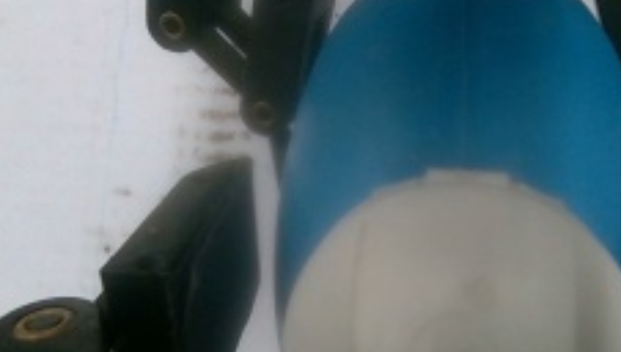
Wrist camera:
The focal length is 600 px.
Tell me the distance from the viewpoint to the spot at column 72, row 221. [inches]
13.3
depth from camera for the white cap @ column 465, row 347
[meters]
0.058
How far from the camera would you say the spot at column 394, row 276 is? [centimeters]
6.1
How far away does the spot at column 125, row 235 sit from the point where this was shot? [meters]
0.329
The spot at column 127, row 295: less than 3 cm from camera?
no
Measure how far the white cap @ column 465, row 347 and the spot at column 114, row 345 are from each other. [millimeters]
43
